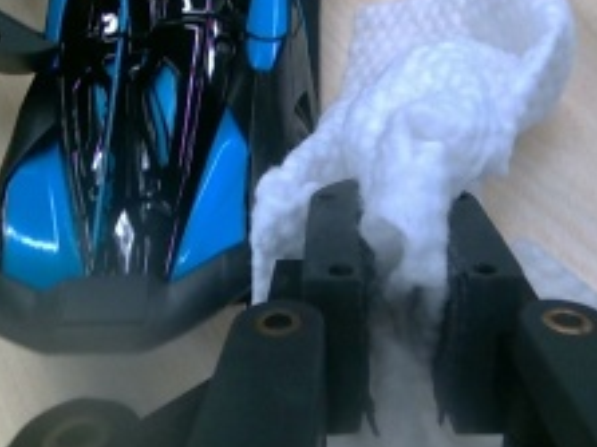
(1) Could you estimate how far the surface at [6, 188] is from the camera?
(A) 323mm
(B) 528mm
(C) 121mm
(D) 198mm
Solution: C
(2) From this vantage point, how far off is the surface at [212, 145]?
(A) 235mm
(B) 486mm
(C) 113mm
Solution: C
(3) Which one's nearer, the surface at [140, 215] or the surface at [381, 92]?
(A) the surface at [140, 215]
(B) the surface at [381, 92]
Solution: B
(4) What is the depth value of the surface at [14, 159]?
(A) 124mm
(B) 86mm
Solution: A
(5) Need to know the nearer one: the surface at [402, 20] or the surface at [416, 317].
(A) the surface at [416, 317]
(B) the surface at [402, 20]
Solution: A
